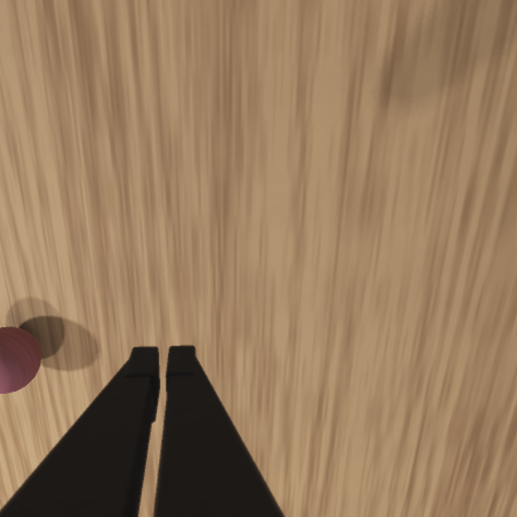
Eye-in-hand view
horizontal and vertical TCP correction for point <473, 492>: 17.8 centimetres right, then 12.7 centimetres down
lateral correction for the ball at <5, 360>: left
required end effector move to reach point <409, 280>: 12.1 centimetres right, then 0.7 centimetres up, then 8.2 centimetres forward
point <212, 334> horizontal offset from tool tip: 2.1 centimetres right
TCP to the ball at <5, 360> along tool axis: 11.7 centimetres
